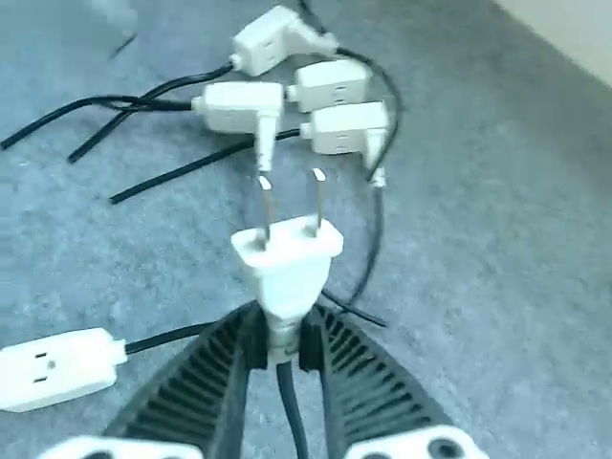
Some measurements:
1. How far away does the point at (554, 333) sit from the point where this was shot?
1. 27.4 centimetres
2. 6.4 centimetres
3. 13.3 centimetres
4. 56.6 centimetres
1. 27.4 centimetres
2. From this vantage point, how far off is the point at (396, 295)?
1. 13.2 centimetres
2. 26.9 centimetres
2. 26.9 centimetres
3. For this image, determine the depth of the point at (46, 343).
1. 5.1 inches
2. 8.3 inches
2. 8.3 inches
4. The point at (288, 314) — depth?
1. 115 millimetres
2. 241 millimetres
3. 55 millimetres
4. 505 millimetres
1. 115 millimetres
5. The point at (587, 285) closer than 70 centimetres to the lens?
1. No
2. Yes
2. Yes
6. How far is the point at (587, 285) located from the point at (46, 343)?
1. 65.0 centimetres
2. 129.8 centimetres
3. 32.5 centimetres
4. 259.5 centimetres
3. 32.5 centimetres
